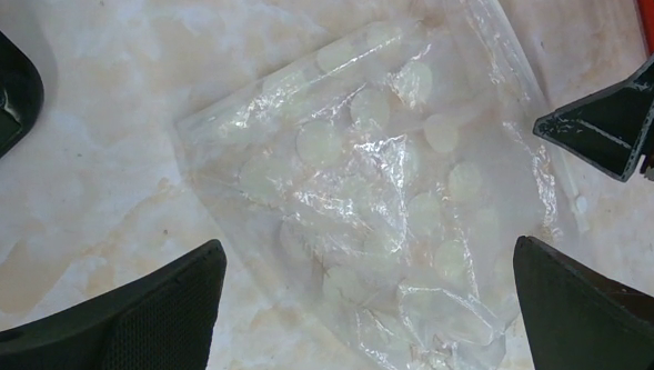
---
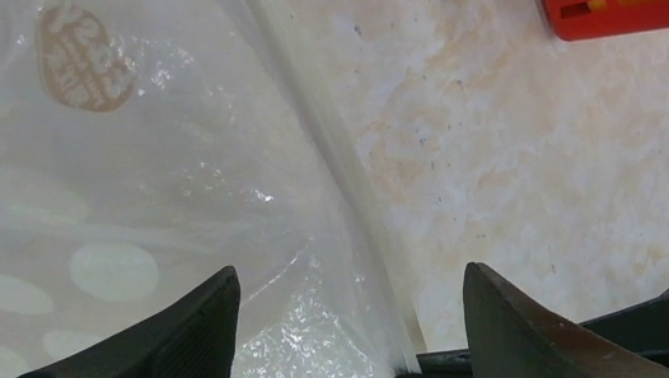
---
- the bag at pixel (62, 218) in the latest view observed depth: 10.9in.
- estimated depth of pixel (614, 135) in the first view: 12.1in.
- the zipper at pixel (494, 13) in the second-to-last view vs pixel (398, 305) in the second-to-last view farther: The zipper at pixel (494, 13) in the second-to-last view.
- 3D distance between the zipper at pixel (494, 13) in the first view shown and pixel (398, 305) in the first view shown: 9.6in.
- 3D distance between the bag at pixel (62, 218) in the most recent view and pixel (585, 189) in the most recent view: 14.7in.
